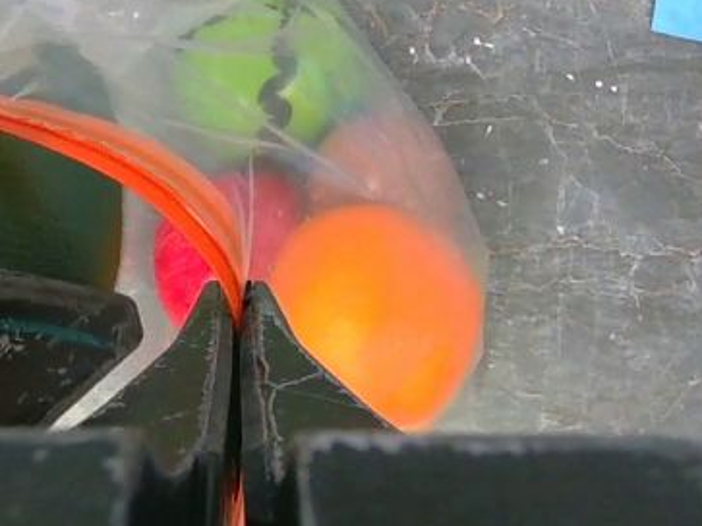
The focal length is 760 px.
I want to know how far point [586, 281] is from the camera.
Roughly 37.6 centimeters.
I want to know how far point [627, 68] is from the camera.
Roughly 37.3 centimeters.
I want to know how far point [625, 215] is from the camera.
Roughly 37.5 centimeters.
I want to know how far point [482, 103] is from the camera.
Roughly 37.2 centimeters.
